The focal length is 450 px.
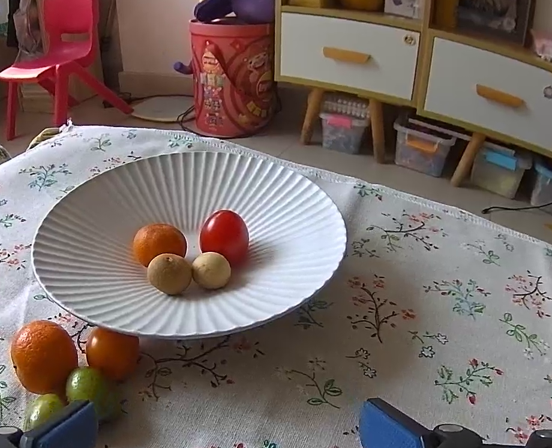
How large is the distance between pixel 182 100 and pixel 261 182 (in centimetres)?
131.2

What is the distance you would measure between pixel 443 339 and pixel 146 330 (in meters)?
0.188

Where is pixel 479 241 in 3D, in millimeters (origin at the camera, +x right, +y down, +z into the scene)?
(184, 10, 375)

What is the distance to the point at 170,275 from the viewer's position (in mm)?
267

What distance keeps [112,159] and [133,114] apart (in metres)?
1.136

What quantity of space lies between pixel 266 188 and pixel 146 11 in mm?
1472

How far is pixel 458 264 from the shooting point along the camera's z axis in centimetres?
34.3

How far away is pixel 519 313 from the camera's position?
0.301 metres

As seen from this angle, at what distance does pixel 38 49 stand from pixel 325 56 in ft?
3.430

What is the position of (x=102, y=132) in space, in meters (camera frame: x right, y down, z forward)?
(-0.189, -0.108, 0.468)

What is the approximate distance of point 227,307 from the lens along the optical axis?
9.90 inches

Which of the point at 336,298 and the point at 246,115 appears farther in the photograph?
the point at 246,115

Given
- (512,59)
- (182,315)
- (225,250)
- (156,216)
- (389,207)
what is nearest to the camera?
(182,315)

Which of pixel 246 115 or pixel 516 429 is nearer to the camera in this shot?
pixel 516 429

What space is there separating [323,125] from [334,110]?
5.7 cm

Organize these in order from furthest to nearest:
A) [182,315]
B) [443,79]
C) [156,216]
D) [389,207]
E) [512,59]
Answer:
[443,79] > [512,59] > [389,207] > [156,216] > [182,315]

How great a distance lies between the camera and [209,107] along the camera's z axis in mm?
1295

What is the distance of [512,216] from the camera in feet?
3.492

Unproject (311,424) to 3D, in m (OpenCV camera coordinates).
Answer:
(0.020, 0.102, 0.213)

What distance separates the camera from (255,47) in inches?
47.17

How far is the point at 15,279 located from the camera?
290mm

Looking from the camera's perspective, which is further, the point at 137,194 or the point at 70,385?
the point at 137,194

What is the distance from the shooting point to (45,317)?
0.855ft
